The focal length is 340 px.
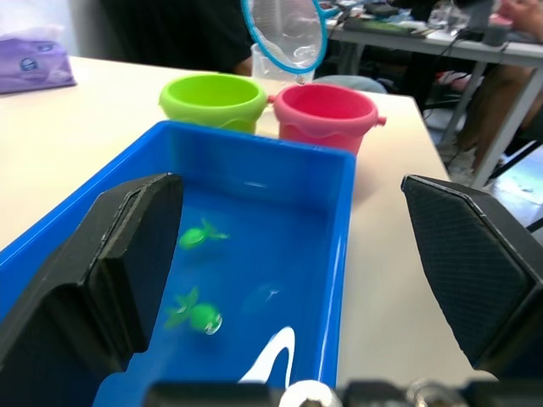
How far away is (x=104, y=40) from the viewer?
0.905 meters

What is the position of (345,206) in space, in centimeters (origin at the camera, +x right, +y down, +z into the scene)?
(5.7, 0.3, 24.4)

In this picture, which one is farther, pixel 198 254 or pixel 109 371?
pixel 198 254

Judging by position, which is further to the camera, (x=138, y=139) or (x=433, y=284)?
(x=138, y=139)

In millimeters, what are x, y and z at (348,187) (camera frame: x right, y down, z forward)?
(63, -12, 262)

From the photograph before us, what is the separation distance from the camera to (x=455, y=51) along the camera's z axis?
109.1 cm

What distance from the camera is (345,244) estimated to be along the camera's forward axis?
212 mm

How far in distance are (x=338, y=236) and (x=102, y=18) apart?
0.983 m

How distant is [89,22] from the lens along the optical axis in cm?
84.6

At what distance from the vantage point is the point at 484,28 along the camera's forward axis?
1.074 metres

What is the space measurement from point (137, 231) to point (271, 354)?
0.560 ft

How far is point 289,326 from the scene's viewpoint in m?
0.224

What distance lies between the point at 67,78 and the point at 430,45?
108.4cm

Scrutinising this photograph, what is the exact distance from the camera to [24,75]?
0.559m

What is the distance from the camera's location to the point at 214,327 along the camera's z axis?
213 mm

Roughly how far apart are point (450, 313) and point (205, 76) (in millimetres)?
402

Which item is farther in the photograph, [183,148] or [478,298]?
[183,148]

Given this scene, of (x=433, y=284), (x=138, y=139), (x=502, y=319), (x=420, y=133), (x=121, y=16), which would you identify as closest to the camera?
(x=502, y=319)

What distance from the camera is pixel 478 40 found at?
3.593 ft

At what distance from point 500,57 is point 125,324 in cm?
136.7

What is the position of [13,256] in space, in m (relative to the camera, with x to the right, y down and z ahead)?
(-0.148, 0.031, 0.190)

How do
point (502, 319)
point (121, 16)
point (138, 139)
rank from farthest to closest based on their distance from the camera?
point (121, 16), point (138, 139), point (502, 319)

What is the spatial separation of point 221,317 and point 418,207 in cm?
16.7
